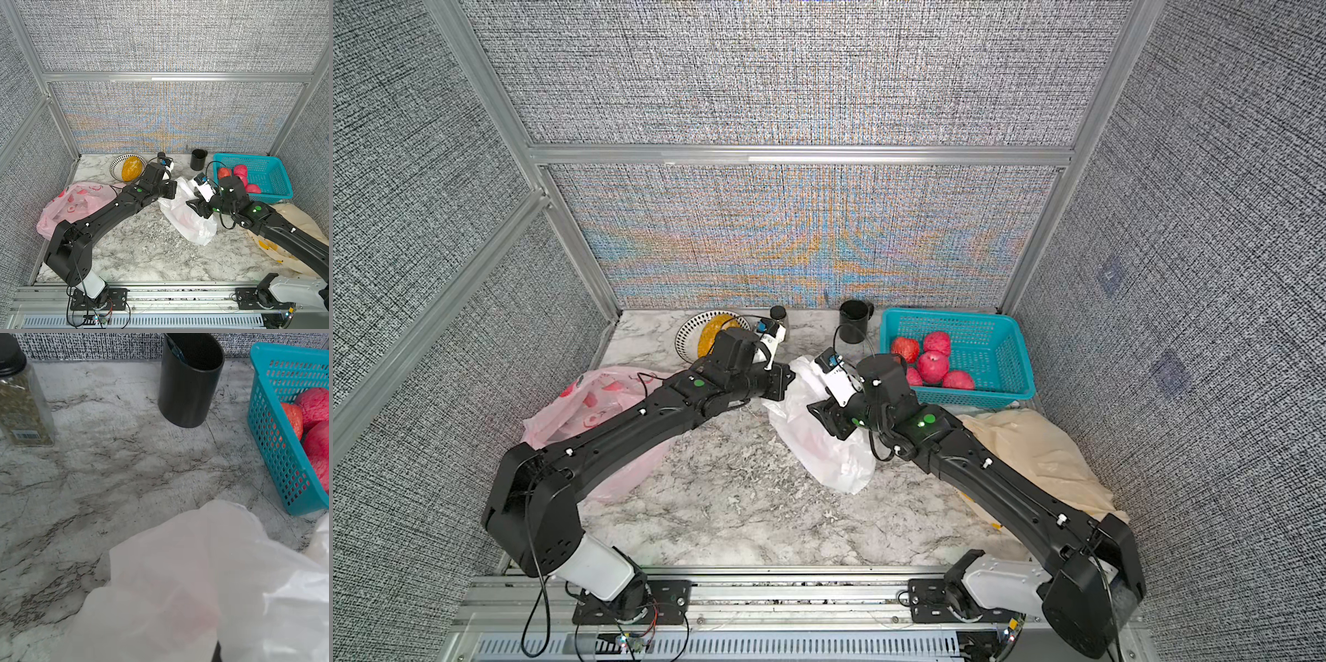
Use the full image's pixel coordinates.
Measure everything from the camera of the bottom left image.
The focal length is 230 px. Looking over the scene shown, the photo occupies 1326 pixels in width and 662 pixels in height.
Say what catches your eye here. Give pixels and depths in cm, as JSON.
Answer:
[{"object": "white bag", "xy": [299, 611], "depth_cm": 5.7}]

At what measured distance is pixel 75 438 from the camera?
34.2 centimetres

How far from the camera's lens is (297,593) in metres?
0.060

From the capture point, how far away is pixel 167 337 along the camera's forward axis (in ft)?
0.960

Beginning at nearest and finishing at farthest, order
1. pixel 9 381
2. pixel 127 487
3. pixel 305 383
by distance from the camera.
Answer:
pixel 9 381 → pixel 127 487 → pixel 305 383

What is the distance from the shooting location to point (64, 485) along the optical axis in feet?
1.025

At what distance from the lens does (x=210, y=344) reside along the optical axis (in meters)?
0.332

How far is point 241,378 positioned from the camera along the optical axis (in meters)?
0.452

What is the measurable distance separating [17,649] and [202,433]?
0.322 metres

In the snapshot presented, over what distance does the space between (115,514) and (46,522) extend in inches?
2.67

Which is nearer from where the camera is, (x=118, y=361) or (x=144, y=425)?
(x=144, y=425)

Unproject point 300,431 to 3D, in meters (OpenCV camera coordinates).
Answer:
(0.211, -0.097, 0.333)

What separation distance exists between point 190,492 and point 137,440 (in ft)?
0.328

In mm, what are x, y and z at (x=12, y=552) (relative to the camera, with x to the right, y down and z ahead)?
(-144, 53, 277)

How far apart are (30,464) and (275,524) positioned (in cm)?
32.0

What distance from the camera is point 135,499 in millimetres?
315

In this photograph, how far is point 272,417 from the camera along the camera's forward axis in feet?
1.022
